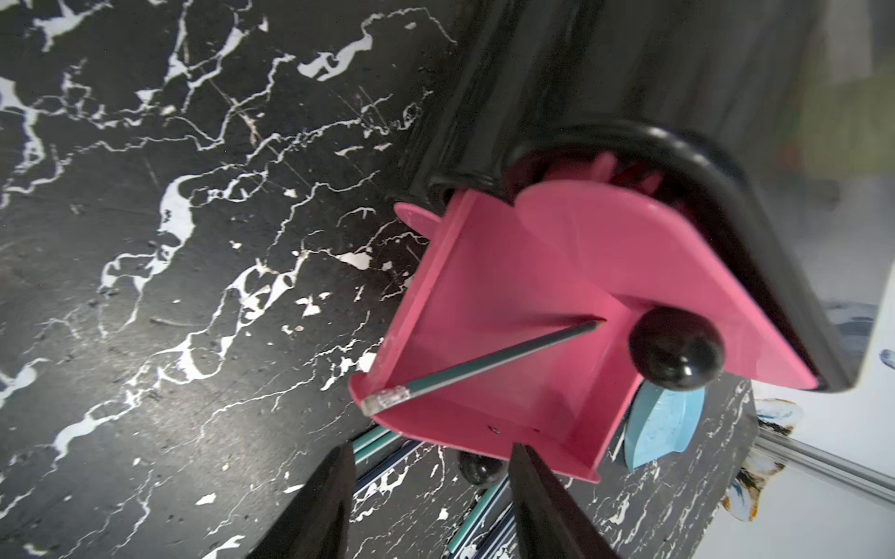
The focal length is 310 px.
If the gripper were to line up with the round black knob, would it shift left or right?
right
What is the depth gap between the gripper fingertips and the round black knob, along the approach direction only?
about 0.03 metres
